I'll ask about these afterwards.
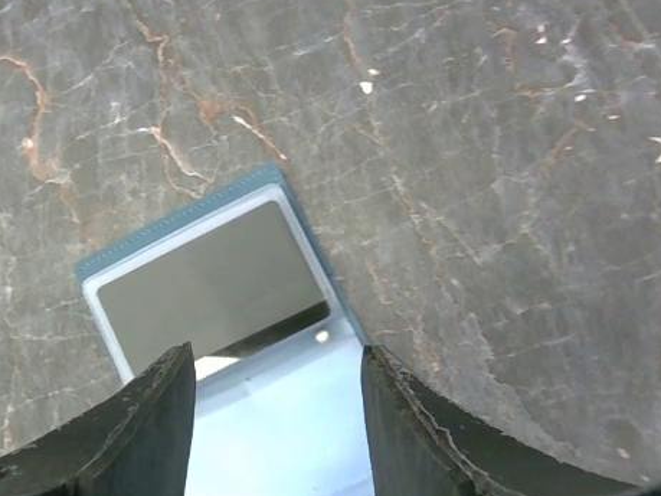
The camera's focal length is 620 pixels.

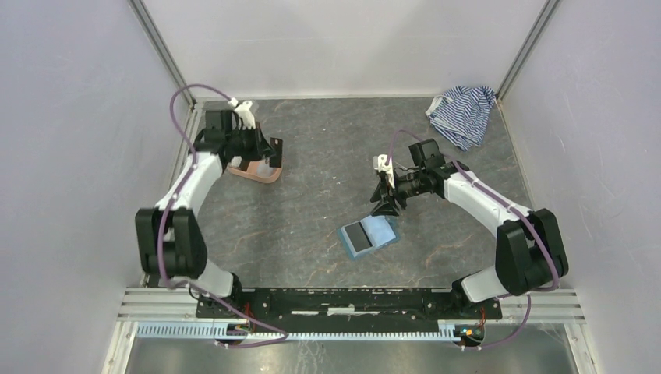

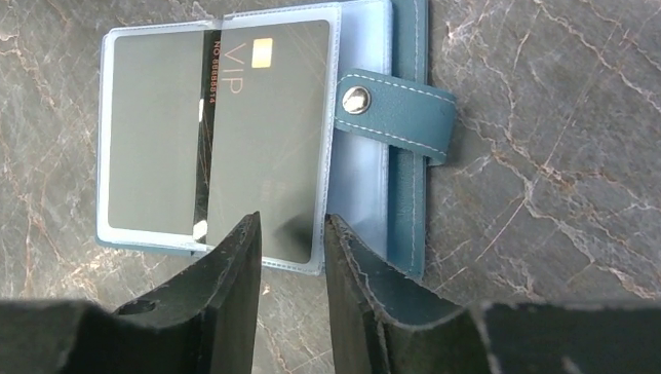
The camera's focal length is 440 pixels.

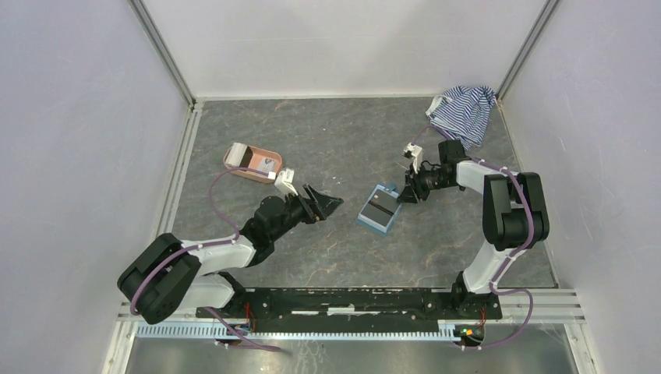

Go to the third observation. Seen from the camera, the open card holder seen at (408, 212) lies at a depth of 15.7cm.
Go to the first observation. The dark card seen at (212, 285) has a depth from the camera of 25.3cm.
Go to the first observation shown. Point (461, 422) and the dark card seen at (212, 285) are 17.2cm apart.
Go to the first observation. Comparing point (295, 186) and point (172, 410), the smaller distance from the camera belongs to point (172, 410).
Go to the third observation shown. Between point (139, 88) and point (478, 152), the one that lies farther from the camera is point (139, 88).
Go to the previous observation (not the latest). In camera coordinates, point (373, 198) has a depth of 15.7cm.
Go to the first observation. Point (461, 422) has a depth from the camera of 9.6cm.
